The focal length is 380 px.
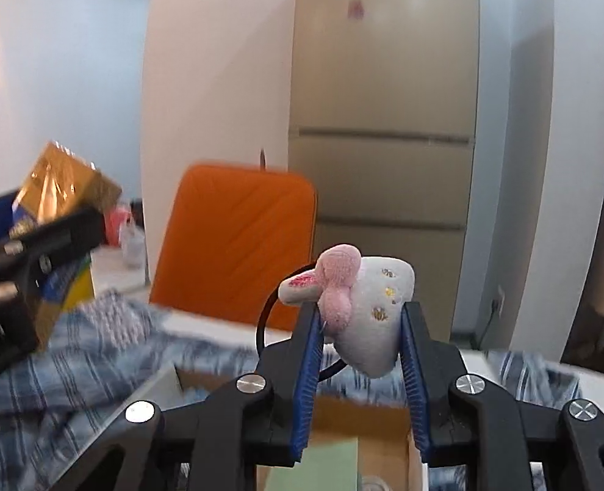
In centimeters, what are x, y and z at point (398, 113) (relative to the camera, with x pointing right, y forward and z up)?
(25.2, 92.9, 35.1)

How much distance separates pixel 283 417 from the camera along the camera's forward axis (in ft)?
0.246

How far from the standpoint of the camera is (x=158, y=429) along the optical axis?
2.76 inches

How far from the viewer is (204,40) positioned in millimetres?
1482

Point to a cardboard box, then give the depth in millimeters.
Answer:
[389, 451], 290 millimeters

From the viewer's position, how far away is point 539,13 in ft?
2.922

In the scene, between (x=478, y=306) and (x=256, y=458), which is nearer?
(x=256, y=458)

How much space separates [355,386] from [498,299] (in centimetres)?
118.8

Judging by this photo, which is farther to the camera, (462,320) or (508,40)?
(462,320)

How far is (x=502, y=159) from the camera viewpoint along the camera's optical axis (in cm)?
136.7

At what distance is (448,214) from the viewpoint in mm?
982

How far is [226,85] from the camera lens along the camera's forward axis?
1525 millimetres

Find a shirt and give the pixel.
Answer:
[57,390]

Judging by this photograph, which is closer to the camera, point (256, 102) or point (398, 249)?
point (398, 249)

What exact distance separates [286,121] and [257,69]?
267 millimetres

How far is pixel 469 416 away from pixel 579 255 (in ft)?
4.112

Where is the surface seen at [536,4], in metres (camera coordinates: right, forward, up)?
(0.773, 0.893, 0.821)

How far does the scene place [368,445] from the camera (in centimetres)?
29.9

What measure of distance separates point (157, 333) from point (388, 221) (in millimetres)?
740

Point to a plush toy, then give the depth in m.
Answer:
(371,317), 0.109 m
